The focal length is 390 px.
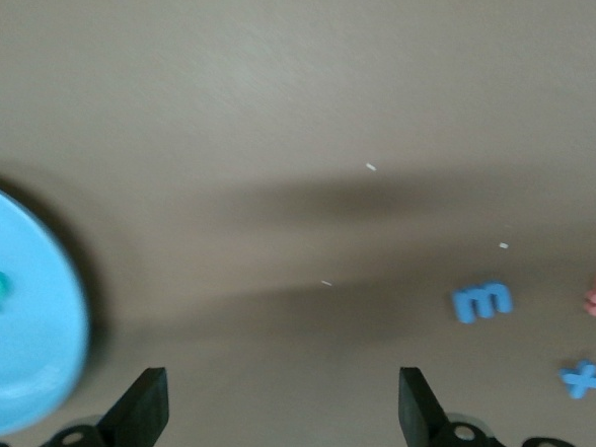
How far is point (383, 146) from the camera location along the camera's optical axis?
255 mm

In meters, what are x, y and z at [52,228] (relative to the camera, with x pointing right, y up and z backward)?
(-0.170, -0.004, -0.275)

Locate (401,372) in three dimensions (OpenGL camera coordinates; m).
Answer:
(0.038, -0.055, -0.143)

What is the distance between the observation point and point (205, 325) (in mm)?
288

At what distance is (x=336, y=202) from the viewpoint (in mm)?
265

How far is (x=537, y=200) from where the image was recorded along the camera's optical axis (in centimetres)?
25.9

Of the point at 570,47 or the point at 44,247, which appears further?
the point at 44,247

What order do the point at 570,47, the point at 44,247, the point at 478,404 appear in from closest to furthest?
the point at 570,47 < the point at 44,247 < the point at 478,404

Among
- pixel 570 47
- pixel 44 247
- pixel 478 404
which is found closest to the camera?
pixel 570 47

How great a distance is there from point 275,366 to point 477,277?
6.37 inches

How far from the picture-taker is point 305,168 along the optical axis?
0.260 m

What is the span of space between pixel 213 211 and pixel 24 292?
0.480ft

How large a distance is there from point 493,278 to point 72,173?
29.9 centimetres

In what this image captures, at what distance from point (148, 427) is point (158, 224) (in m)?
0.161

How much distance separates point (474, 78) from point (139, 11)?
0.212m

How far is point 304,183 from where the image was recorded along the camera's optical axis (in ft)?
0.862

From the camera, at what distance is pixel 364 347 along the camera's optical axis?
0.288 meters

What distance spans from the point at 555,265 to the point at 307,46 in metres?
0.226

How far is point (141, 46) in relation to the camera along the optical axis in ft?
0.808

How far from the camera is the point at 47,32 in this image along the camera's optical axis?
247mm

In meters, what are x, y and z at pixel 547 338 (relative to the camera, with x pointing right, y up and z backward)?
(0.185, -0.085, -0.282)

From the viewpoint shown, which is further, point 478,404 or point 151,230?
point 478,404

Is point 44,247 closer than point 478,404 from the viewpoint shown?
Yes
